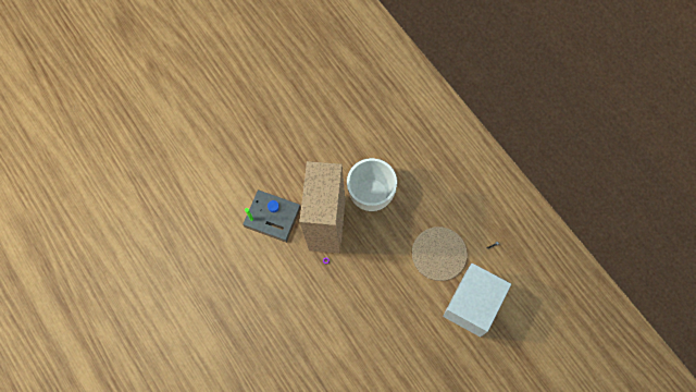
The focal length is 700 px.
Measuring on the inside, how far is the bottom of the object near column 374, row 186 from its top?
6.4 centimetres.
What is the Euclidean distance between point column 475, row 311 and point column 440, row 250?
13.8 centimetres.
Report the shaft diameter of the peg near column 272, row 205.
1.9 centimetres.
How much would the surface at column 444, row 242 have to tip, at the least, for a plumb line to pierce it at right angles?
0 deg.
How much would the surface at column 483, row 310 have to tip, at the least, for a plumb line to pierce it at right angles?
0 deg.
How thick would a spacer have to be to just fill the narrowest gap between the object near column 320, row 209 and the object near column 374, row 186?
0.6 centimetres.
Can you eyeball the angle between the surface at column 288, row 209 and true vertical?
90 deg.
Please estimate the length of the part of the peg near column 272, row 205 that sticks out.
1.1 centimetres.
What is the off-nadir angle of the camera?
18 deg.
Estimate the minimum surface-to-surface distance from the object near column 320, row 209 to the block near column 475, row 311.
20.0 centimetres.
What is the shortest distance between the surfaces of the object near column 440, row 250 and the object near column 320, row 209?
12.1 centimetres.
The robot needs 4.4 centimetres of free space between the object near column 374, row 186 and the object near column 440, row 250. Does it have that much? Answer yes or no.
Yes.
